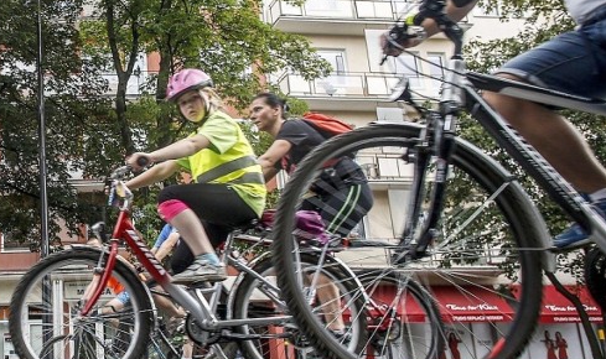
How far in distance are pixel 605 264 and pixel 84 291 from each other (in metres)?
2.47

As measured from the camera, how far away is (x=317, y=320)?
6.66 ft

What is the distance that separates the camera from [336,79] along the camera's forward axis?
2668cm

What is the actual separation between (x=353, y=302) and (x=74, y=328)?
75.1 inches

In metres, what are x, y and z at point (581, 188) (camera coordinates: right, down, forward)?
(0.86, 0.03, 2.33)

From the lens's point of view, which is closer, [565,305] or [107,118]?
[107,118]

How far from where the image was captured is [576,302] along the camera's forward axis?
15.4m

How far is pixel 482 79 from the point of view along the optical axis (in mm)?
2258

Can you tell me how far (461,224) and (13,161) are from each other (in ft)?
50.6

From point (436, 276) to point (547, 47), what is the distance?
775mm

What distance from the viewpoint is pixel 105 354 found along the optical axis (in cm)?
364

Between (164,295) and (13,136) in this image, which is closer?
(164,295)

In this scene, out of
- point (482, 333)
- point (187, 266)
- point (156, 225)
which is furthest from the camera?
point (156, 225)

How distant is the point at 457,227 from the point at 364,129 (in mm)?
428

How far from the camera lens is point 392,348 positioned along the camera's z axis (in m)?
2.27

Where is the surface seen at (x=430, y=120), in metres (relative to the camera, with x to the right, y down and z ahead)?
(0.37, -0.17, 2.18)

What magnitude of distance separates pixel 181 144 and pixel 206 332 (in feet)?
3.17

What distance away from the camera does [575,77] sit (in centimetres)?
227

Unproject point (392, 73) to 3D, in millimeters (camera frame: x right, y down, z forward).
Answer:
(303, -360, 2575)

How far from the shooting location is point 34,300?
3.51 metres

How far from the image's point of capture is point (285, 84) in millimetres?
26126

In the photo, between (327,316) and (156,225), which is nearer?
(327,316)

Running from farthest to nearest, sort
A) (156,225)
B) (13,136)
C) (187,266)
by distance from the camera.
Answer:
(13,136) > (156,225) > (187,266)
